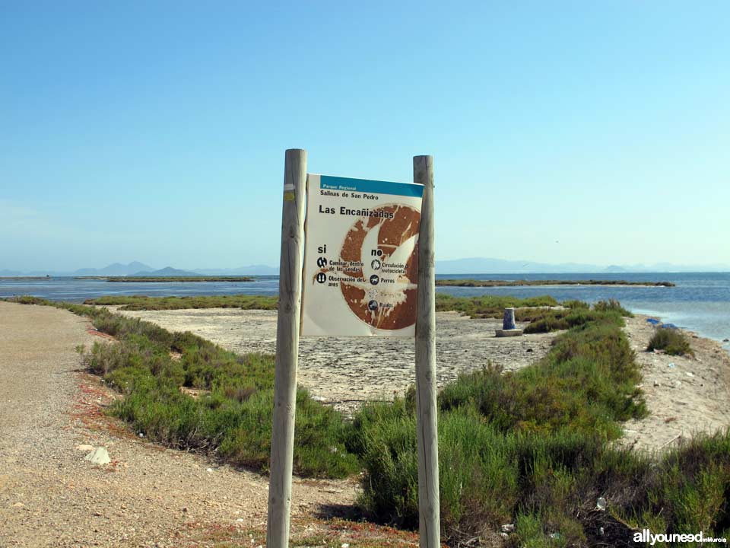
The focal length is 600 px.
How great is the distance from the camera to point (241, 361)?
14.0 meters

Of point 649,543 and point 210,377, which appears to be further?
point 210,377

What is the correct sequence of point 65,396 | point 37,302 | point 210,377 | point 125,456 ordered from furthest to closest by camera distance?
point 37,302
point 210,377
point 65,396
point 125,456

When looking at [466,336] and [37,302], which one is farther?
[37,302]

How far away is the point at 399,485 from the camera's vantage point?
5.33 m

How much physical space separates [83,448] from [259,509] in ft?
7.50

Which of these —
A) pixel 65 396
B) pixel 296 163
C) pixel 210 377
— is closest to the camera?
pixel 296 163

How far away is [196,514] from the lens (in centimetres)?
512

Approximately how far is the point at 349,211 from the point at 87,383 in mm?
7688

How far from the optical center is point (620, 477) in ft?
17.1

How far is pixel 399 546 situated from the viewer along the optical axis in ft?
14.7

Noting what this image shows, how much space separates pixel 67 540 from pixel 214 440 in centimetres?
312

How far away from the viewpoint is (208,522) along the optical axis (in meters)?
4.97

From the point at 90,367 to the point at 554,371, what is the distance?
342 inches

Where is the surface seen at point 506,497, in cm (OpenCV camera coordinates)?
(121, 191, 518)

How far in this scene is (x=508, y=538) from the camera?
4.72 m

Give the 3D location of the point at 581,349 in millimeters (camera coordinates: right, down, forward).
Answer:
(5126, 1793, 14320)

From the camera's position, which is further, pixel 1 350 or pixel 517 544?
pixel 1 350

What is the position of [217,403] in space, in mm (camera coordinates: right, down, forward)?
(-2311, 2014, 9445)

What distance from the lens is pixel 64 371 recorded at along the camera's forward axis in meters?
10.6

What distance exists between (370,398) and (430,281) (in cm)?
743

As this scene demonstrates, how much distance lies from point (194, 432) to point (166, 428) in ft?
1.14

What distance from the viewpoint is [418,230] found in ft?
13.0
